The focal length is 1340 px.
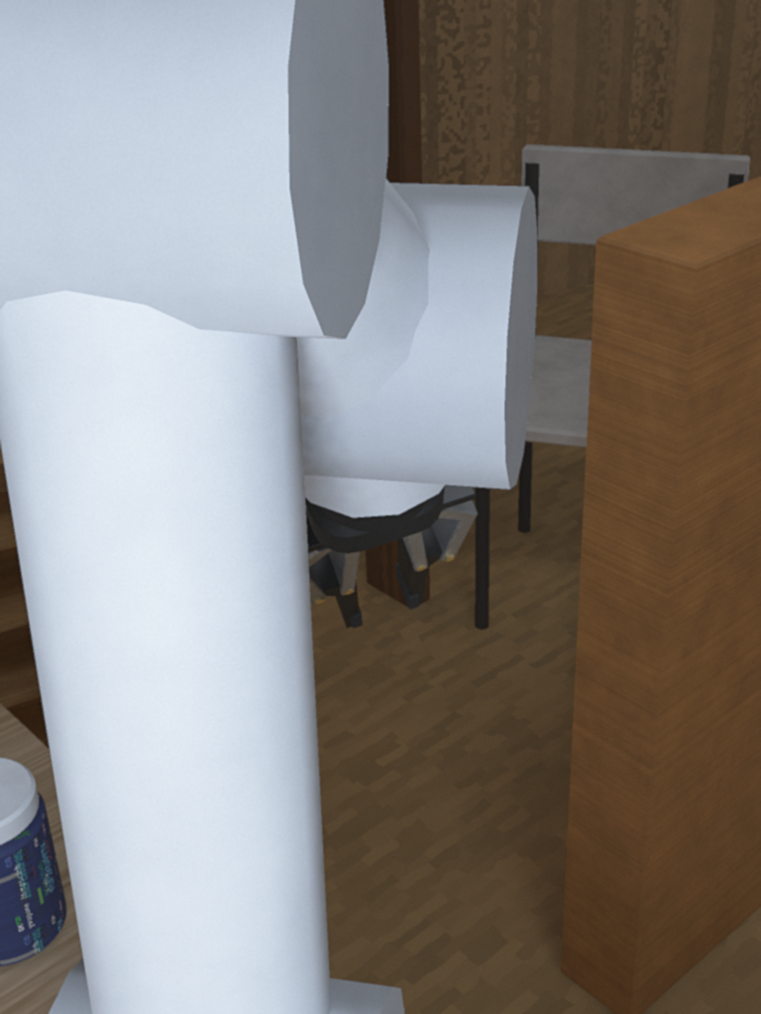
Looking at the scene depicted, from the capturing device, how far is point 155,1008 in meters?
0.409

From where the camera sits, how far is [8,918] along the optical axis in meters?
0.730

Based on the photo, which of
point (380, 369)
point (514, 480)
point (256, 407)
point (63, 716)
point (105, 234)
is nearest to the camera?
point (105, 234)

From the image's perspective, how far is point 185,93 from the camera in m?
0.272

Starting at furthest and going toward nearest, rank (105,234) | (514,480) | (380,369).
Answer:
(514,480) > (380,369) > (105,234)

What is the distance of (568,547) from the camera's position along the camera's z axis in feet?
9.498

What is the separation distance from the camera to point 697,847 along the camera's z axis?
1.764 meters

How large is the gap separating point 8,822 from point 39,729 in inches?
61.05

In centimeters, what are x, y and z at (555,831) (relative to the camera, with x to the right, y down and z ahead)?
(28.2, 52.3, 215.4)

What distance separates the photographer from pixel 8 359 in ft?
1.072

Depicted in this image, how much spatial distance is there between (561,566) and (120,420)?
2.550 metres

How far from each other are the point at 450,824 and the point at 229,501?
1.915m

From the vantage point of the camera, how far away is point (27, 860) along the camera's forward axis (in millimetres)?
722

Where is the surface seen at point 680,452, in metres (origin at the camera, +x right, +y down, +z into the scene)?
(0.310, -0.057, 1.380)

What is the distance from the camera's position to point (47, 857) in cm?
74.0

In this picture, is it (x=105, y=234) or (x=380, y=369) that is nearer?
(x=105, y=234)

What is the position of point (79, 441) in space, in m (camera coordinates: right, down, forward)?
(-0.073, -0.016, 0.325)

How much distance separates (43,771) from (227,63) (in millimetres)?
707

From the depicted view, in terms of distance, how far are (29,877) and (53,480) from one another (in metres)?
0.459

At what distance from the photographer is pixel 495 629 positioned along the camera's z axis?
2641 millimetres

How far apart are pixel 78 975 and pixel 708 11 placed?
13.238ft

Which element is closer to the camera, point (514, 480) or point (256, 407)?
point (256, 407)

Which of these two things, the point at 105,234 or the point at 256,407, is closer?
the point at 105,234
